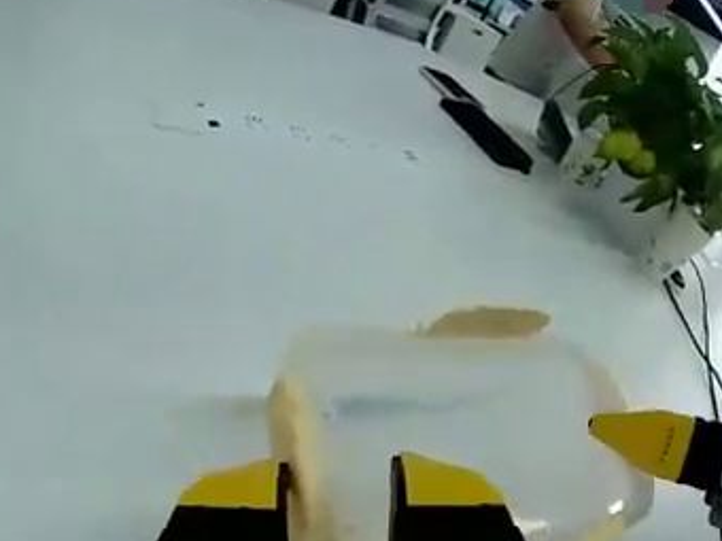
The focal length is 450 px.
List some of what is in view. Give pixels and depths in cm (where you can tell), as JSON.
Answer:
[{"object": "potted plant", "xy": [672, 132], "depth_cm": 45.4}, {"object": "clear plastic container", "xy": [476, 429]}]

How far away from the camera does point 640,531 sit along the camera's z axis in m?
0.23

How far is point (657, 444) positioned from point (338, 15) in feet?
9.79

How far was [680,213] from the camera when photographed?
0.49m

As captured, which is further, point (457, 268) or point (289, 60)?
point (289, 60)

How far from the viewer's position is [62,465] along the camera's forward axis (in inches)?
5.42

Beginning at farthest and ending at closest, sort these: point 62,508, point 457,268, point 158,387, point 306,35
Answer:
point 306,35, point 457,268, point 158,387, point 62,508

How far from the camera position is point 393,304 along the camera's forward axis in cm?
28.9

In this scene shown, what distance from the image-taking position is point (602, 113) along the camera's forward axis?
58.6cm

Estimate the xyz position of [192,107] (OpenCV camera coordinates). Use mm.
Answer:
(-148, -143, 357)

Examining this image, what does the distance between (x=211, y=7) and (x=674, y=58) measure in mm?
688

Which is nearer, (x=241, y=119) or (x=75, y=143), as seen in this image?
(x=75, y=143)

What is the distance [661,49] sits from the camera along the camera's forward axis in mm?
450

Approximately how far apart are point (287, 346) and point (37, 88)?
31.5cm

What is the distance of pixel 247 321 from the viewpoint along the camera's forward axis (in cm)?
23.2

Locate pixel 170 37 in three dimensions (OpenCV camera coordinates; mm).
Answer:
(-229, -282, 457)

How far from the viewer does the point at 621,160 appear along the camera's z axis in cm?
47.7

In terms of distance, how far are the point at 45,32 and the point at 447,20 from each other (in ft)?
9.62
